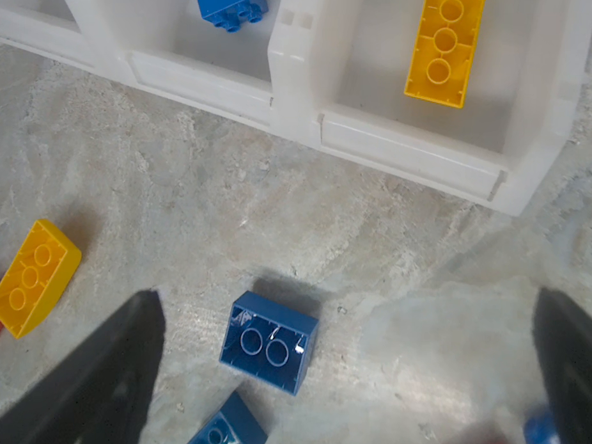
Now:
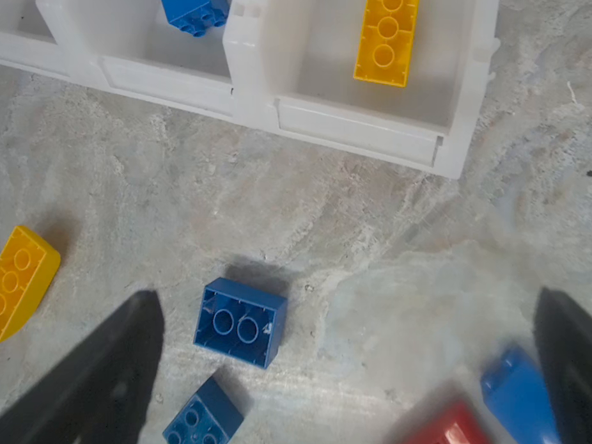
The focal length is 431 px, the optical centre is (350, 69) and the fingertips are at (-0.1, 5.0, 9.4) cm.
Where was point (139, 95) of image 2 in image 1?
[168, 94]
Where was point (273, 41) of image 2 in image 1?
[321, 52]
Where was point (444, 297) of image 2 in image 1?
[487, 333]
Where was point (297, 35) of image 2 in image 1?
[343, 40]
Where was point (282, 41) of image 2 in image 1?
[328, 49]
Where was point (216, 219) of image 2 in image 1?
[245, 229]
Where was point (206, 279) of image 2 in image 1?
[233, 291]
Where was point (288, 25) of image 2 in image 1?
[335, 32]
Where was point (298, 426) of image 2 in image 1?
out of view
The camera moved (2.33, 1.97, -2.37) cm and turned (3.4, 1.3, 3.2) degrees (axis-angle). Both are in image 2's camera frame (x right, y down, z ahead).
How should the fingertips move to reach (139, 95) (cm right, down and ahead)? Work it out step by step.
Match in image 1: (168, 94)
Lens distortion: small
Without the rotation = (168, 94) rotated by (-3.4, -1.3, -3.2) degrees = (158, 131)
Shift in y = 131 - 95 = 36 px
Pixels from centre = 131 - 69 = 62 px
Depth = (focal length · move down - pixels from centre · move ahead) / shift = (431 · 1.97 - 62 · (-2.37)) / 36 = (849.07 - (-146.94)) / 36 = 996.01 / 36 = 27.7 cm
Right of the camera ≈ -13.5 cm
Down from the camera ≈ 1.5 cm
Offset = (right, down, depth) - fingertips = (-13.5, 1.5, 27.7) - (-0.1, 5.0, 9.4) = (-13.4, -3.5, 18.3) cm
Between the fingers? no
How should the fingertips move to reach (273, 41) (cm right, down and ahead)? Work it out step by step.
Match in image 1: (321, 52)
Lens distortion: small
Without the rotation = (321, 52) rotated by (-3.4, -1.3, -3.2) degrees = (311, 79)
Shift in x = 311 - 273 = 38 px
Pixels from centre = 311 - 350 = -39 px
Depth = (focal length · move right - pixels from centre · move ahead) / shift = (431 · 2.33 - (-39) · (-2.37)) / 38 = (1004.23 - 92.43) / 38 = 911.8 / 38 = 24.0 cm
Right of the camera = (x - centre x) · depth / focal length = (273 - 350) · 24.0 / 431 = -4.3 cm
Down from the camera = (y - centre y) · depth / focal length = (41 - 69) · 24.0 / 431 = -1.6 cm
Offset = (right, down, depth) - fingertips = (-4.3, -1.6, 24.0) - (-0.1, 5.0, 9.4) = (-4.2, -6.6, 14.6) cm
Between the fingers? no
